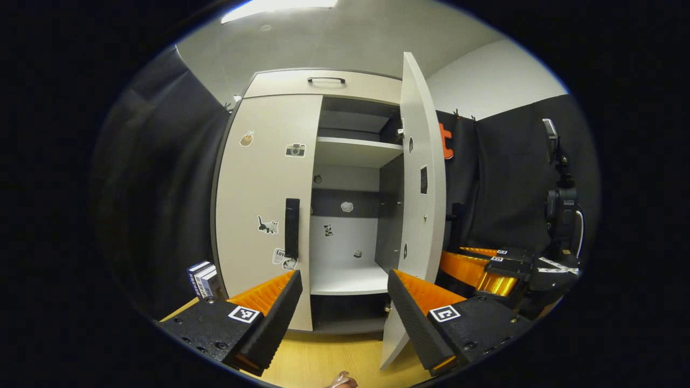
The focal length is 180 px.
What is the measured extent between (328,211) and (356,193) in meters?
0.138

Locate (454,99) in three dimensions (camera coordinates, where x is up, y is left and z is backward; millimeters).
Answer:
(973, -976, -1071)

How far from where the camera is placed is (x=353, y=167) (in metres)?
0.697

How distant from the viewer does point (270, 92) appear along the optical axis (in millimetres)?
390

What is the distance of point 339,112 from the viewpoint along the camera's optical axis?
508 millimetres

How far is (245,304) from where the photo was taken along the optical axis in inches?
3.02

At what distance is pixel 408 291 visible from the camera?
0.339 ft

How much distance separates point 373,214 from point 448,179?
1.891 feet

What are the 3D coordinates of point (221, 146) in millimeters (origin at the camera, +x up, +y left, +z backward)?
(151, 331, -360)

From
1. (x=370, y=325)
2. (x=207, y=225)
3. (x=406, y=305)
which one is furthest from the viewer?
(x=207, y=225)

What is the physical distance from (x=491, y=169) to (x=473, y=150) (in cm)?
19.9

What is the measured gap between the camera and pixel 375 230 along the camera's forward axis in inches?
27.30

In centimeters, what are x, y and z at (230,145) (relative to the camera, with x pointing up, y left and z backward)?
(15.2, 30.1, -36.6)

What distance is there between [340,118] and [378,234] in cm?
52.6

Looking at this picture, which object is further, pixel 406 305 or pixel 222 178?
pixel 222 178

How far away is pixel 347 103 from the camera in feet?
1.470

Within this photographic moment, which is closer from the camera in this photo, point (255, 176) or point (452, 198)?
point (255, 176)

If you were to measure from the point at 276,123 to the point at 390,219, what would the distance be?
468 mm

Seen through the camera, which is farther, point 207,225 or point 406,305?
point 207,225

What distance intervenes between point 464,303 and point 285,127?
47.5cm

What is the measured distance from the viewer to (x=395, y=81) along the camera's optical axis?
43.5 cm

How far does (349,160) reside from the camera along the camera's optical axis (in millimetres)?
600

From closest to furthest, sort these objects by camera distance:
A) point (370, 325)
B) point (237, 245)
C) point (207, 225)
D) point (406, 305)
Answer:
point (406, 305), point (237, 245), point (370, 325), point (207, 225)
